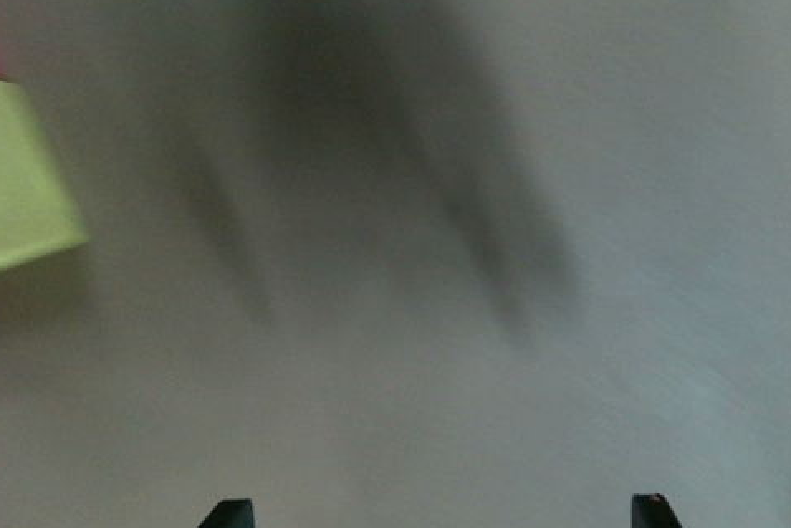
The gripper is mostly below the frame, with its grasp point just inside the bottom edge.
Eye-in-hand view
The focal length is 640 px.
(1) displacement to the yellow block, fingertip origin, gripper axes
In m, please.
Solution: left: 0.159, up: 0.073 and forward: 0.076
